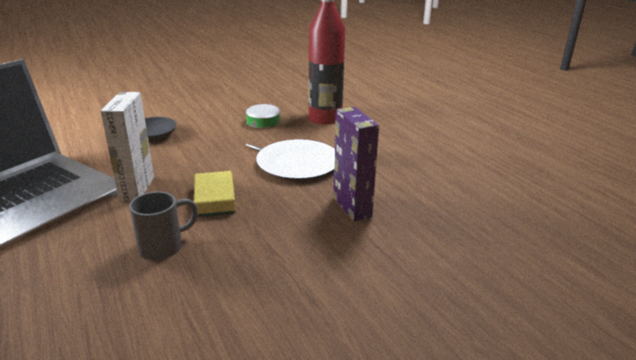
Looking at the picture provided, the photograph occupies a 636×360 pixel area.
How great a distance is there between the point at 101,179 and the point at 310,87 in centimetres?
54.0

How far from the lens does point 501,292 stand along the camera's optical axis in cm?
78.5

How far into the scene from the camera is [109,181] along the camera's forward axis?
1.04 m

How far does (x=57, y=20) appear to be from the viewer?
229.4 centimetres

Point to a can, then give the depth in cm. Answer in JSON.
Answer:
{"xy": [263, 116], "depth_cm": 128.4}

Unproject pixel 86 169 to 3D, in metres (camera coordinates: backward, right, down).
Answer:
(-1.079, -0.477, -0.021)

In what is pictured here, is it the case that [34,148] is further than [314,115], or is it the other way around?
[314,115]

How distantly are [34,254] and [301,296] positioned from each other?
44.8 centimetres

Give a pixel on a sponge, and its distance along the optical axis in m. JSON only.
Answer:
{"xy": [214, 193], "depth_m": 0.963}

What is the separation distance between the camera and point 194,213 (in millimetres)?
880

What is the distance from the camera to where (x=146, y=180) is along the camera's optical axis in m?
1.03

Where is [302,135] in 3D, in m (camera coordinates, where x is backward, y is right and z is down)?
(-1.270, -0.037, -0.108)

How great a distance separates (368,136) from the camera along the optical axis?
2.855ft

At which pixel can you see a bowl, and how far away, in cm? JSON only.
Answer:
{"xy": [159, 127], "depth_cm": 128.4}

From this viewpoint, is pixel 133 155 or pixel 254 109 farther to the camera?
pixel 254 109

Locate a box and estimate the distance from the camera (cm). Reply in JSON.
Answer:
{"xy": [127, 145], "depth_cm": 93.9}

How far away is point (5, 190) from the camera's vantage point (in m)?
1.00

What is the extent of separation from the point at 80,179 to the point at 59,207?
10.3 cm

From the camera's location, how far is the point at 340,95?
1.31 metres

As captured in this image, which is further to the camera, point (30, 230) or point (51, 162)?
point (51, 162)

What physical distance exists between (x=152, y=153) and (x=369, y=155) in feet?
1.77
